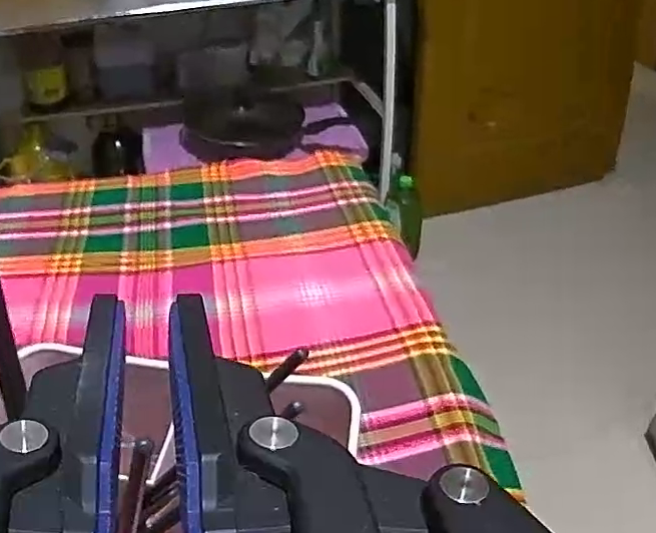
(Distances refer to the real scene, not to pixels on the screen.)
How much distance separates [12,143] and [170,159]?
470mm

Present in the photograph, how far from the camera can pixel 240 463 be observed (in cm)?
8.4

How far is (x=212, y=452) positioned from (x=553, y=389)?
138.3cm

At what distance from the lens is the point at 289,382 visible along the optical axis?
0.248 m

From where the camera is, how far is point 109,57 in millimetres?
1434

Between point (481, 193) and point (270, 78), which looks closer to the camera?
point (270, 78)

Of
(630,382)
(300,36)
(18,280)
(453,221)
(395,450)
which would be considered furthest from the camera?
(453,221)

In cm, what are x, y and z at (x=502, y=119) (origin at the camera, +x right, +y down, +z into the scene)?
(50.8, -38.5, 167.1)

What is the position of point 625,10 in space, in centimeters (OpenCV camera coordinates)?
(96.6, -69.7, 162.5)

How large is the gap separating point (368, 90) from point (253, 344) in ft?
4.021

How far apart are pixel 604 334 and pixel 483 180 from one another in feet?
1.926

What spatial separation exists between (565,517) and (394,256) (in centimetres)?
86.6

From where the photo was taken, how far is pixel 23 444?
74 millimetres

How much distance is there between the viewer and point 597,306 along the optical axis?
1.536 metres

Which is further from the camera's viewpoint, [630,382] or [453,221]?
[453,221]

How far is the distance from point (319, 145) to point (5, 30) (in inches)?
29.97

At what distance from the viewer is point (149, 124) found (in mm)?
1549

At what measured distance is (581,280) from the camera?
5.281 feet

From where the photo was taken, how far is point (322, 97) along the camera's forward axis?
162.9 cm

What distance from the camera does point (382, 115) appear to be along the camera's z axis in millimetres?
1483

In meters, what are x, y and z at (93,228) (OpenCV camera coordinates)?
(-0.220, -0.033, 0.552)

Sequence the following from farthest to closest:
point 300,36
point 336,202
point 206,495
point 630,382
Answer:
point 300,36 > point 630,382 > point 336,202 > point 206,495

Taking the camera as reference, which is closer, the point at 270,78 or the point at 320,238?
the point at 320,238
